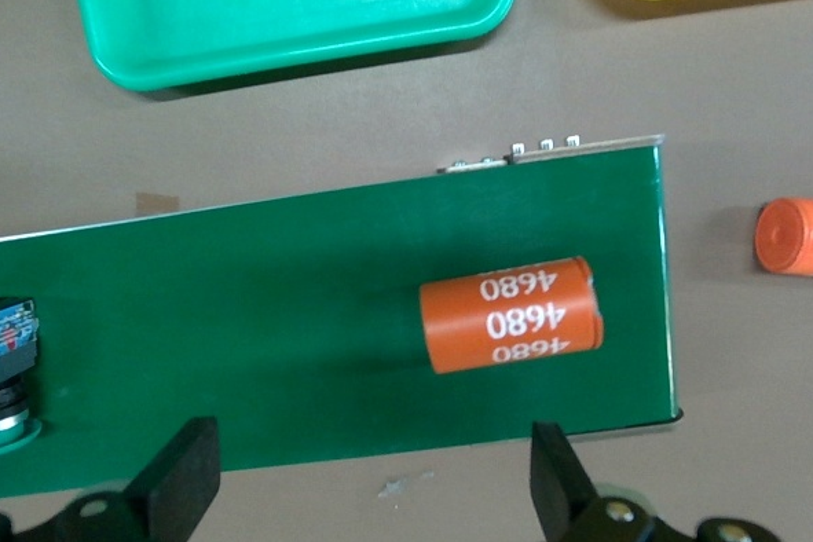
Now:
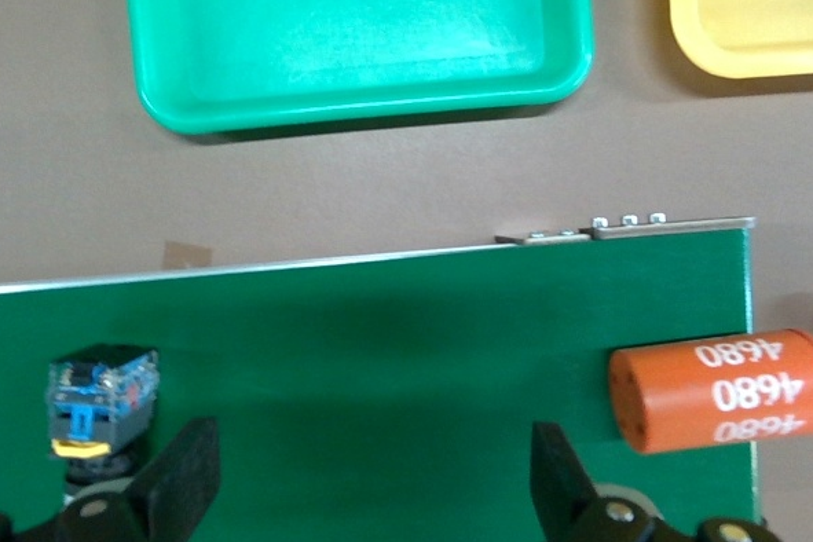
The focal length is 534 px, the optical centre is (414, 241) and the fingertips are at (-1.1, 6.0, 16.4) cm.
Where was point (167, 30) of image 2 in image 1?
out of view
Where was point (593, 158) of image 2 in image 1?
[526, 89]
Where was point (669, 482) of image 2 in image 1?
[589, 387]
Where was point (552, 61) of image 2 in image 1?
out of view
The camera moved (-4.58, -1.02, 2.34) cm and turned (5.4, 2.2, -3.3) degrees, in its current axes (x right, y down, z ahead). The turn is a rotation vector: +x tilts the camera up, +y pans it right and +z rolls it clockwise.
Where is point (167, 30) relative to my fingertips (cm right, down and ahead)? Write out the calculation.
In image 1: out of view, so can't triangulate
Depth ≈ 30.2 cm
Right of the camera ≈ -14.2 cm
Down from the camera ≈ -12.1 cm
Offset = (right, down, depth) - fingertips = (-14.2, -12.1, 30.2) - (-1.1, 6.0, 16.4) = (-13.1, -18.1, 13.8) cm
Is that point where the fingertips would close? no
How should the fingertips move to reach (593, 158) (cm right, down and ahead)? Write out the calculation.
In image 1: (526, 89)
Lens distortion: small
Corrected for the turn = (526, 89) rotated by (-5.4, -2.2, 3.3) degrees = (509, 149)
Shift in x = 509 - 593 = -84 px
Pixels from centre = 509 - 414 = 95 px
Depth = (focal length × move right - pixels from centre × move ahead) / shift = (534 × (-4.58) - 95 × 2.34) / (-84) = (-2445.72 - 222.3) / (-84) = -2668.02 / (-84) = 31.8 cm
Right of the camera = (x - centre x) × depth / focal length = (593 - 414) × 31.8 / 534 = 10.7 cm
Down from the camera = (y - centre y) × depth / focal length = (158 - 241) × 31.8 / 534 = -4.9 cm
Offset = (right, down, depth) - fingertips = (10.7, -4.9, 31.8) - (-1.1, 6.0, 16.4) = (11.8, -10.9, 15.4) cm
Is that point where the fingertips would close? no
